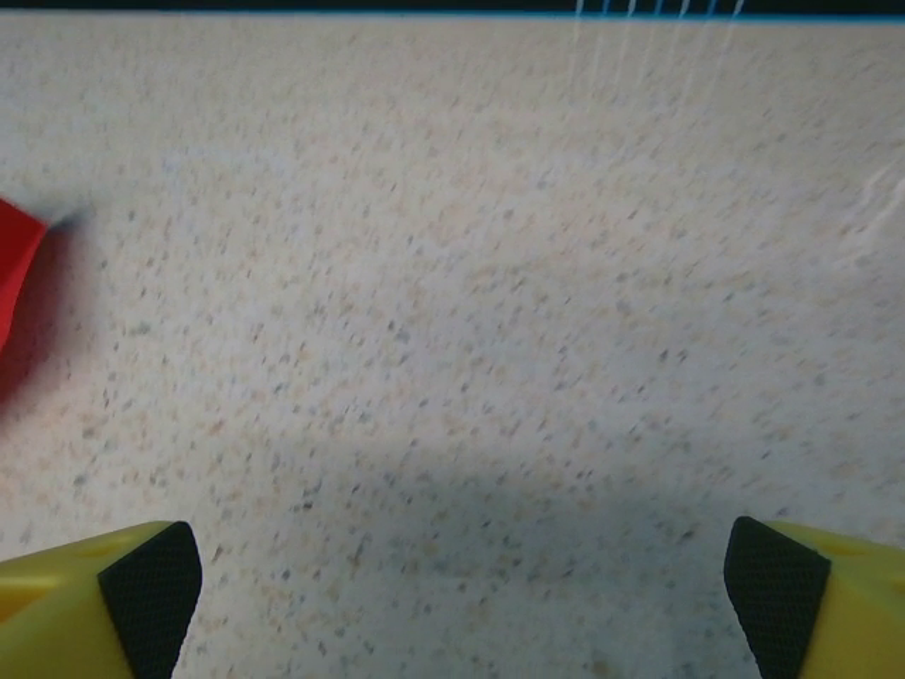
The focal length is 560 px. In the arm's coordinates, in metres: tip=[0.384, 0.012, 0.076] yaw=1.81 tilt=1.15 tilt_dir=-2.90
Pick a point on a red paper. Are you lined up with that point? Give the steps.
Red paper: at (23, 232)
Where the gripper would land if lowered vertically: (465, 640)
Gap right in the image ~ -0.181 m
Gap up in the image ~ 0.150 m
Image right, in the arm's axes = (cos(yaw), sin(yaw)) = (cos(1.81), sin(1.81)) = (-0.237, 0.972)
Image up, in the arm's axes = (-sin(yaw), cos(yaw)) = (-0.972, -0.237)
Move = gap right * image right + gap up * image up = -0.181 * (-0.237, 0.972) + 0.150 * (-0.972, -0.237) = (-0.103, -0.211) m
New position = tip + move = (0.384, 0.012) + (-0.103, -0.211) = (0.281, -0.199) m
Length of the move = sqrt((-0.103)**2 + (-0.211)**2) = 0.235 m
Lined up (within 0.02 m)? 0.235 >= 0.02, so no
